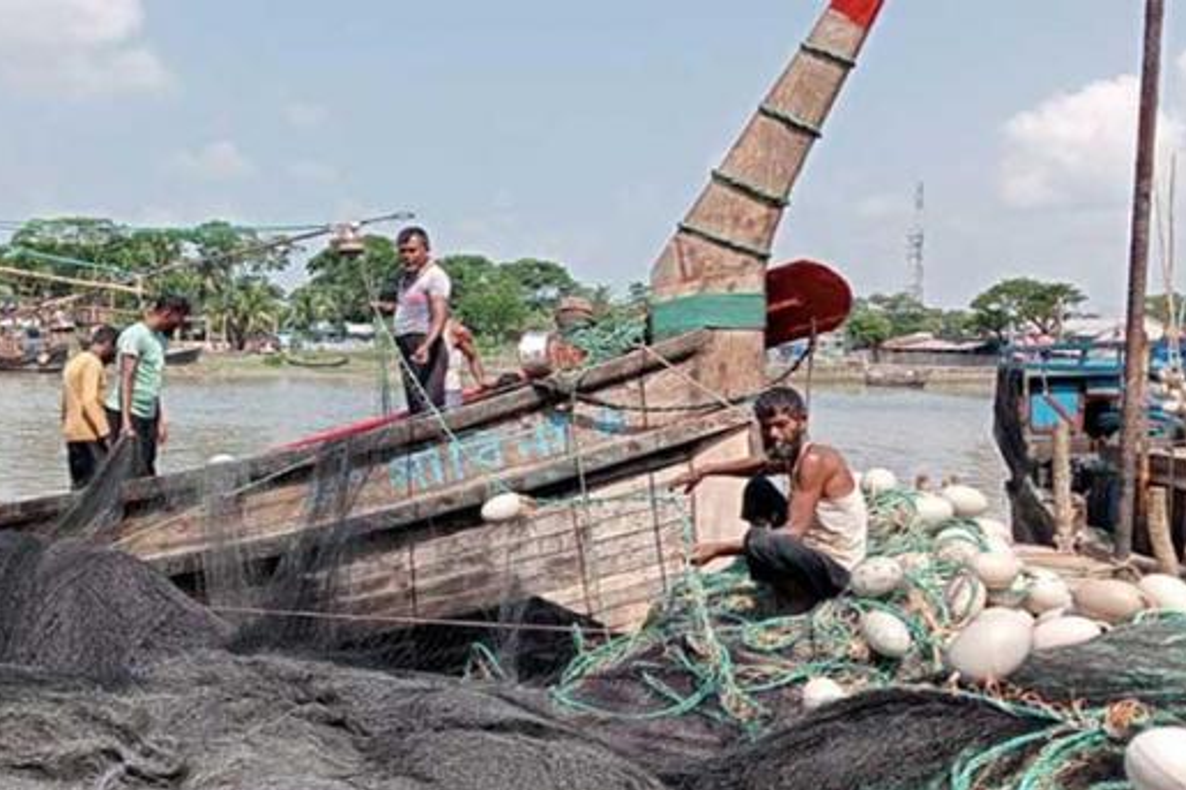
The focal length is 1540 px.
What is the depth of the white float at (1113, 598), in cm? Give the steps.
Edges: (1072, 590), (1144, 608)
Real span ≈ 24.0 cm
Span in the image = √((1144 - 1072)² + (608 - 590)²) = 74 px
Distance = focal length × real span / span in the image = 1540 × 24.0 / 74 = 499.5 cm
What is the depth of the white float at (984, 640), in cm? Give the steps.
Edges: (945, 646), (1032, 645)
Real span ≈ 22.5 cm
Span in the image = √((1032 - 945)² + (646 - 645)²) = 87 px
Distance = focal length × real span / span in the image = 1540 × 22.5 / 87 = 398.3 cm
